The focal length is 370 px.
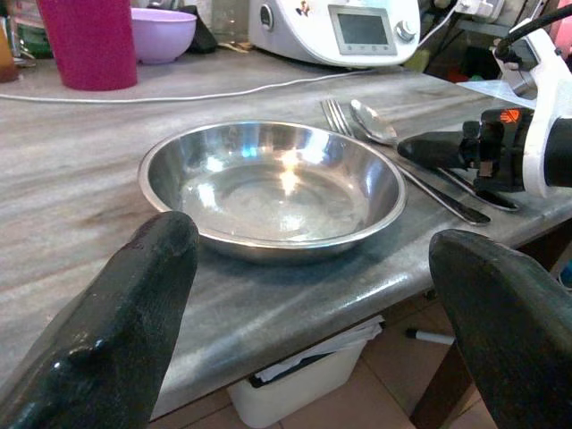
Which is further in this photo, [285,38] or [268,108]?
[285,38]

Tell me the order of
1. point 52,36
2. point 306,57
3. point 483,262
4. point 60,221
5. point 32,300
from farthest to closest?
point 306,57 → point 52,36 → point 60,221 → point 32,300 → point 483,262

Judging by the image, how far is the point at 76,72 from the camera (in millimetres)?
403

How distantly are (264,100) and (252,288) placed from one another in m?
0.309

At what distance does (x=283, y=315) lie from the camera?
169 millimetres

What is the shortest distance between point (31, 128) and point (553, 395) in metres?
0.391

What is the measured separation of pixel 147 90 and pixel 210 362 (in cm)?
37.9

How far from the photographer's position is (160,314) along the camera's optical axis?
0.243 feet

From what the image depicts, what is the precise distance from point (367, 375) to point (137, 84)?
2.799 feet

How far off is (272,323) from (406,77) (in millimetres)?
566

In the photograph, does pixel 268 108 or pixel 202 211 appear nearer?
pixel 202 211

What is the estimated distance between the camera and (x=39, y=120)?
0.335 meters

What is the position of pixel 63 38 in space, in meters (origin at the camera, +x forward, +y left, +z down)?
(0.384, 0.243, -0.185)

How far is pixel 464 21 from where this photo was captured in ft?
2.641

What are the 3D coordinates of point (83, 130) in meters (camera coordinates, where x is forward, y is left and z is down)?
(0.323, 0.185, -0.073)

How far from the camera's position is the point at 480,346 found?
7.7cm

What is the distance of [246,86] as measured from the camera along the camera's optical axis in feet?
1.580

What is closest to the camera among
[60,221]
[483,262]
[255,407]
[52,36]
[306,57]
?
[483,262]

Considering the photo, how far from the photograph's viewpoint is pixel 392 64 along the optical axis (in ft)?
2.034

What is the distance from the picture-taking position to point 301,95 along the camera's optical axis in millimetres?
467

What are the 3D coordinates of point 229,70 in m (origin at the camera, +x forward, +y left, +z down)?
(0.547, 0.093, -0.215)

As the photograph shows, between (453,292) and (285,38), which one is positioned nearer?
(453,292)

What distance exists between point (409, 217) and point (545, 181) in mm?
95
